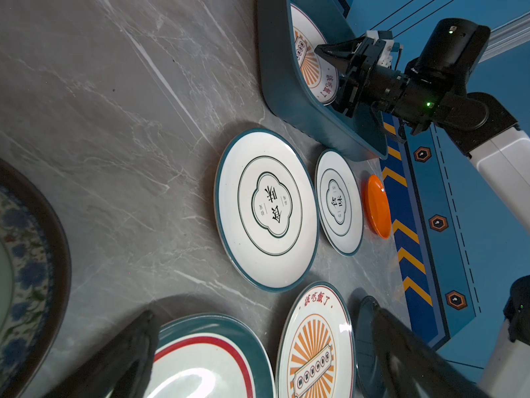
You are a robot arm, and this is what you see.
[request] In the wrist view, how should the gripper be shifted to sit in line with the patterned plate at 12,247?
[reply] left: 0.136 m and up: 0.010 m
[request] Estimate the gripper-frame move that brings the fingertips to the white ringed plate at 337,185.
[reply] right: 0.144 m, down: 0.091 m and forward: 0.333 m
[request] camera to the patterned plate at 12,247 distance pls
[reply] about 0.121 m
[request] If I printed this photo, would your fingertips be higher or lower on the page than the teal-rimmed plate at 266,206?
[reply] lower
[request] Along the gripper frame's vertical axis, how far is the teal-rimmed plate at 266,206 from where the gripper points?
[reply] down: 0.048 m
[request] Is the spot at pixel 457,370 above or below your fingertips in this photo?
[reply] below
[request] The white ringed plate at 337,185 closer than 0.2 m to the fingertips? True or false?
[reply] false
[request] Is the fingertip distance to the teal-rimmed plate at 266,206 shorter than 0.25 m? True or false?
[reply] true
